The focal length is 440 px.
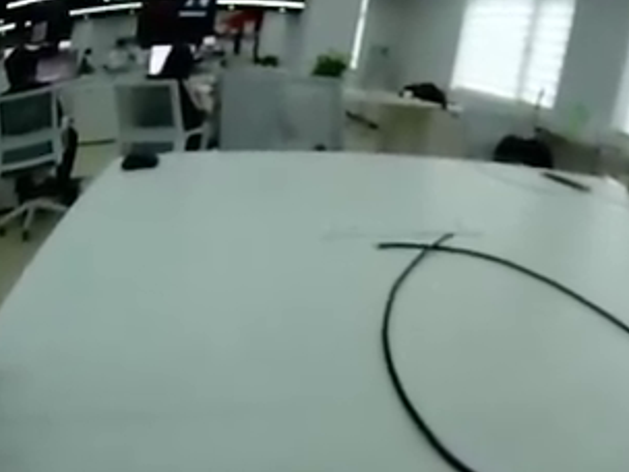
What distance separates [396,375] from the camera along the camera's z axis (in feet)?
1.212

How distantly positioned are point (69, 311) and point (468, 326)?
1.492 ft

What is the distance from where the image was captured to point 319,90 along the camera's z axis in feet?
4.882

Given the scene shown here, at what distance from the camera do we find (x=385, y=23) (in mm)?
5807

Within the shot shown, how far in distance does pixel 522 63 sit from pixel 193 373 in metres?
3.827

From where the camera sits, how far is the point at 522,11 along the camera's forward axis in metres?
3.246

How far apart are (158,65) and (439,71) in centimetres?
297.7

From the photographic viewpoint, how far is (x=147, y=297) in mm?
479

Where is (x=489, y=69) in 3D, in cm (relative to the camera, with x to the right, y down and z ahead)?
(154.9, -164.2, 373.1)

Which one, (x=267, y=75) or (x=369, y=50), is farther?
(x=369, y=50)

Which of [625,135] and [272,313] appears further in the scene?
[625,135]

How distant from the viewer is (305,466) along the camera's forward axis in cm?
27.5

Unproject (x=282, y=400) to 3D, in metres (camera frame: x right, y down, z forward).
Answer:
(-0.030, 0.131, 0.339)

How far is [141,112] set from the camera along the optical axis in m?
2.444

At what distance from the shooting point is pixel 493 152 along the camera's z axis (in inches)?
66.78

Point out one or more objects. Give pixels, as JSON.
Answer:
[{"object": "cable", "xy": [390, 363]}]

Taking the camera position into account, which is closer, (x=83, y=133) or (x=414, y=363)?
(x=414, y=363)

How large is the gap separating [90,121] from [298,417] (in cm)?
581.0
